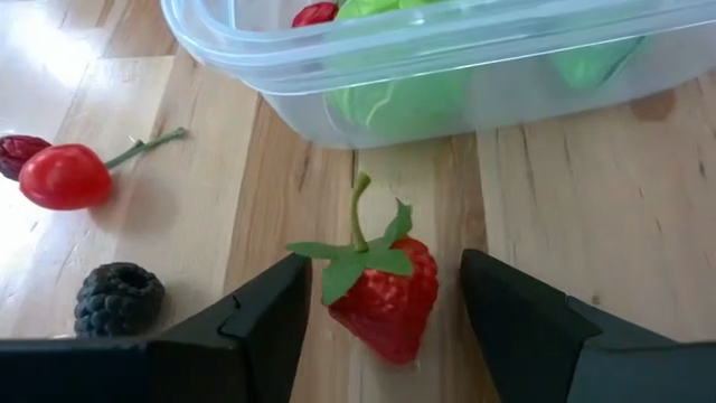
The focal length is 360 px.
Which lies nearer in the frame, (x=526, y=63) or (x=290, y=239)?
(x=526, y=63)

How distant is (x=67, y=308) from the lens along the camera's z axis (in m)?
0.123

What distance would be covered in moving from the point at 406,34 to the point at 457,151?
6.1cm

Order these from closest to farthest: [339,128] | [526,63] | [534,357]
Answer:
[534,357] → [526,63] → [339,128]

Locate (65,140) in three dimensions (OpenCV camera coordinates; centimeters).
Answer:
(-12.6, -2.7, 15.3)

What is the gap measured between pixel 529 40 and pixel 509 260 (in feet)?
0.213

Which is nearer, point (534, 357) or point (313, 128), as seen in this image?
point (534, 357)

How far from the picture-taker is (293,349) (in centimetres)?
8.6

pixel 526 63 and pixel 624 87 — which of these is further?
pixel 624 87

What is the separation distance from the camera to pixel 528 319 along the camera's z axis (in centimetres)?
7.2

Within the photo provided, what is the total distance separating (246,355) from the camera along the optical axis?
0.058 meters

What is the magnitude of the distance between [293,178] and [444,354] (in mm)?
78

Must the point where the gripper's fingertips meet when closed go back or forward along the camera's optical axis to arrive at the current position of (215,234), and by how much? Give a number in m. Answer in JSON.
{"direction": "forward", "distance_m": 0.020}

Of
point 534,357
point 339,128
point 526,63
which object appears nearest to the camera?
point 534,357

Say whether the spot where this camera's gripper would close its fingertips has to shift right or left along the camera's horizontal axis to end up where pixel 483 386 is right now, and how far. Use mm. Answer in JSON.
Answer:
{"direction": "right", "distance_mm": 25}

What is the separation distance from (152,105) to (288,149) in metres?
0.067

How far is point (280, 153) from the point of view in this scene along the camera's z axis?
0.140 m

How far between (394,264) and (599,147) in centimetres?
9.0

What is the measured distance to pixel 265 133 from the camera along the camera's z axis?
145 millimetres

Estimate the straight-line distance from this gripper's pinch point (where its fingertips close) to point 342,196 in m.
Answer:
0.034

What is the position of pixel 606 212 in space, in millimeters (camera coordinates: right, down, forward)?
(80, 2, 117)

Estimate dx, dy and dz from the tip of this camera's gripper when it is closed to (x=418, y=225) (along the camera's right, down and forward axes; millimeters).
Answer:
(9, -12, 12)

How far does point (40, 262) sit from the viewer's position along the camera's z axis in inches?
5.22

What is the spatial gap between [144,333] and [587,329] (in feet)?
0.388

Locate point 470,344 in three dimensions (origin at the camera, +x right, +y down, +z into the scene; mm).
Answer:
(32, 41, 106)

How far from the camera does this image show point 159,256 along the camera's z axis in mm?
128

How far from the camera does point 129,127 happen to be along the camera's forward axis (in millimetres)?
152
